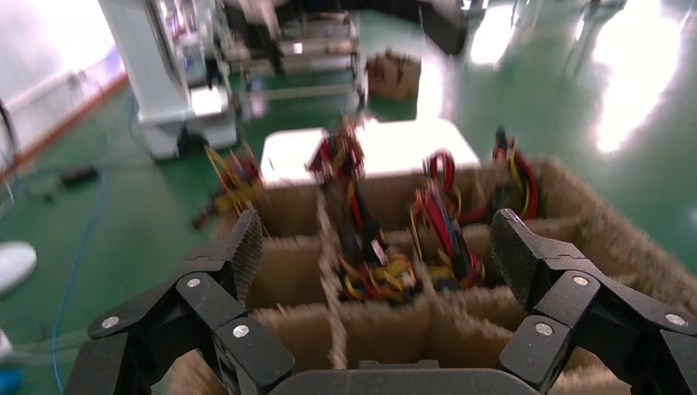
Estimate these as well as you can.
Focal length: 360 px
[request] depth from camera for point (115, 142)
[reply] 281 cm.
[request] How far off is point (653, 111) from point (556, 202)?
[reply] 315 cm.
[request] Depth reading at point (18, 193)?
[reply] 232 cm.
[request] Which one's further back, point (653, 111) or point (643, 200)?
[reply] Point (653, 111).
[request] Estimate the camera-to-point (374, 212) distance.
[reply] 45 cm.
